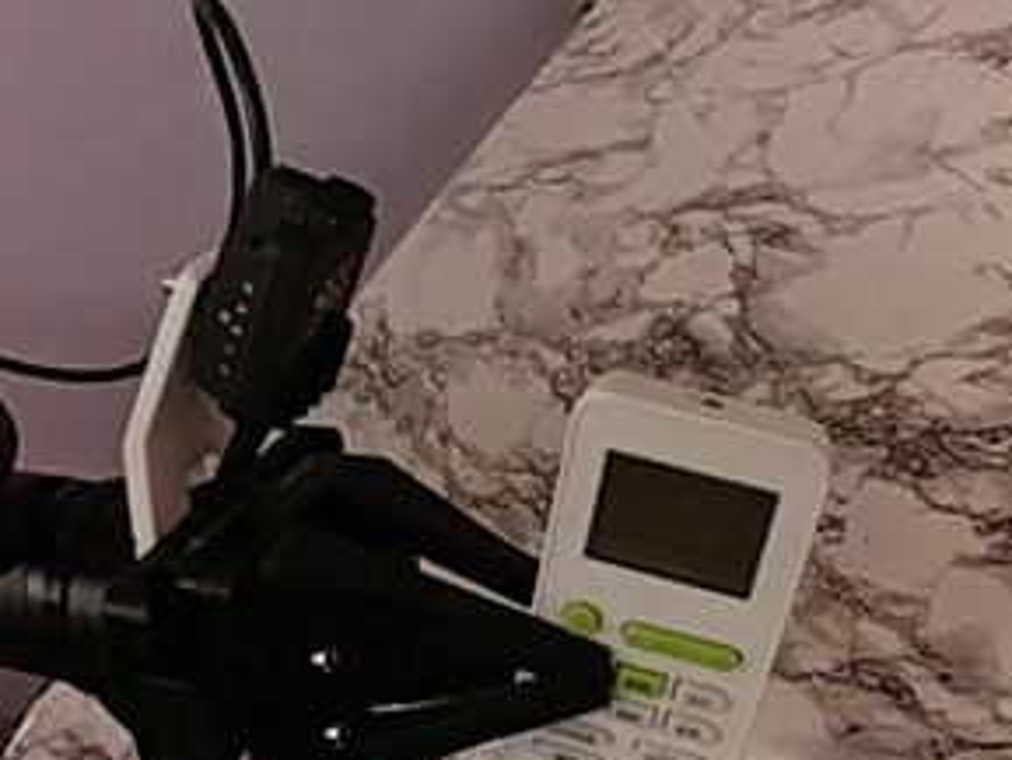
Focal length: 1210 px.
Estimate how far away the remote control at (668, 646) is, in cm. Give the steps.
Physical size ≈ 5.1 cm
Edge pixels: (544, 615), (768, 671)
Size in the image = √((768 − 544)² + (671 − 615)²) = 231 px
Depth = focal length × physical size / size in the image = 1210 × 5.1 / 231 = 26.7 cm
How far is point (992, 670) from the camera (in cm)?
36.8
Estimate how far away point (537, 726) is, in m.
0.259
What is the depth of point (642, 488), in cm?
25.1
